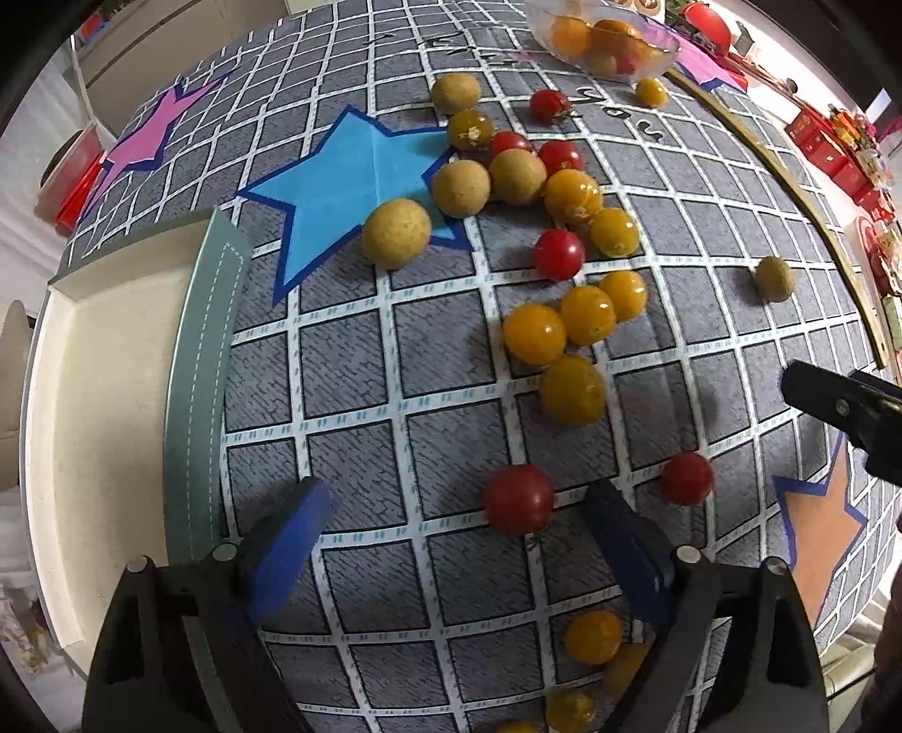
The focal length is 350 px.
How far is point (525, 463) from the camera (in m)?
0.10
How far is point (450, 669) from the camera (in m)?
0.09
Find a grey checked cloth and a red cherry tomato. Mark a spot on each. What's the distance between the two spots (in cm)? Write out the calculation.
Grey checked cloth: at (361, 361), depth ≈ 11.6 cm
Red cherry tomato: at (517, 498), depth ≈ 9.6 cm
Offset in the image plane ≈ 6.5 cm
Depth offset = 11.6 - 9.6 = 2.0 cm
Total distance = √(offset in the image plane² + depth offset²) = √(6.5² + 2.0²) = 6.8 cm
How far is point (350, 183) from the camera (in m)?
0.13
